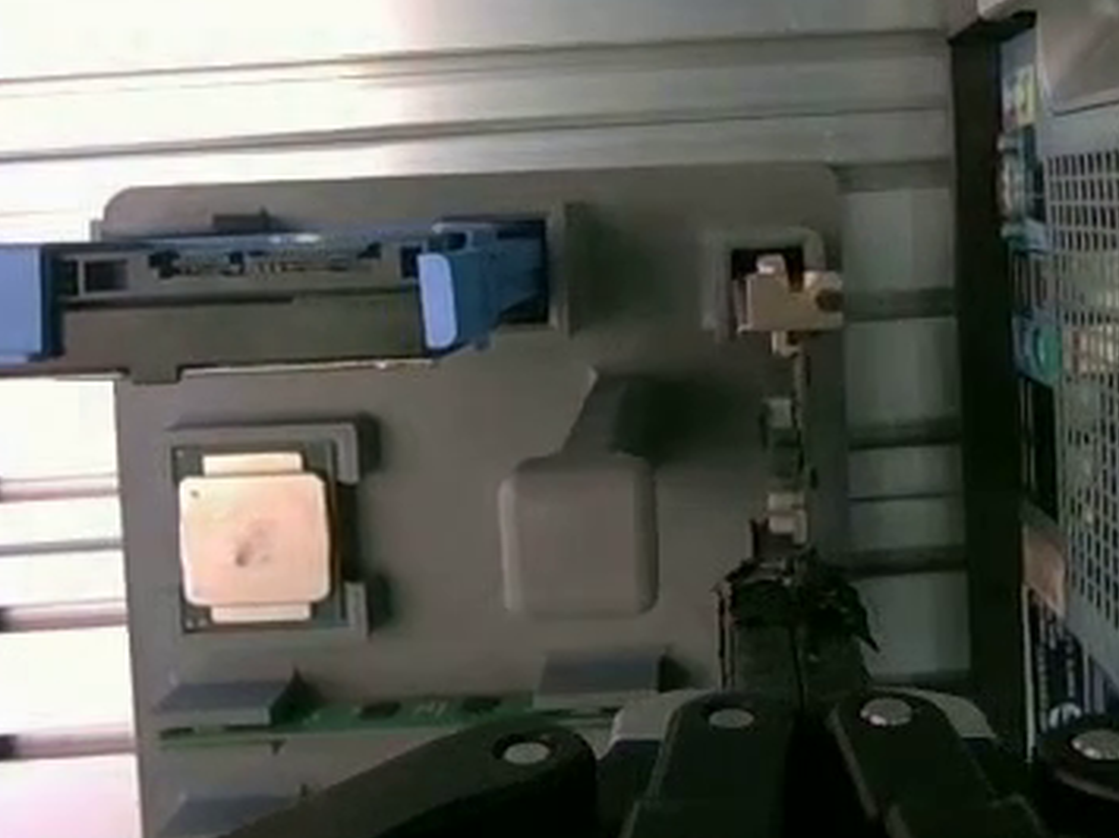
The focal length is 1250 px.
the square silver processor socket at (x=253, y=511) grasp width (cm):
4
